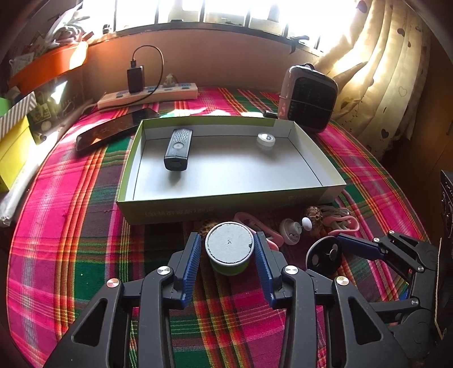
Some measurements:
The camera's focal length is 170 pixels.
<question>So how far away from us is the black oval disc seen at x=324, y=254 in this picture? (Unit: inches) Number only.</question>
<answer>5.1</answer>
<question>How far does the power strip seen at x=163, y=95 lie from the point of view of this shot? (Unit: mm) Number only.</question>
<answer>339</answer>
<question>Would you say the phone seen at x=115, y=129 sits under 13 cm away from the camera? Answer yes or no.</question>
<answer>no</answer>
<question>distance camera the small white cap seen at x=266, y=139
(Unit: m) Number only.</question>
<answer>0.236</answer>
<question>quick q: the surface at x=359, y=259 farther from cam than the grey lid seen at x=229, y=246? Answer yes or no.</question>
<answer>yes</answer>
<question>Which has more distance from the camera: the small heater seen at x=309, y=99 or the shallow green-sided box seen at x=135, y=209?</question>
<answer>small heater</answer>
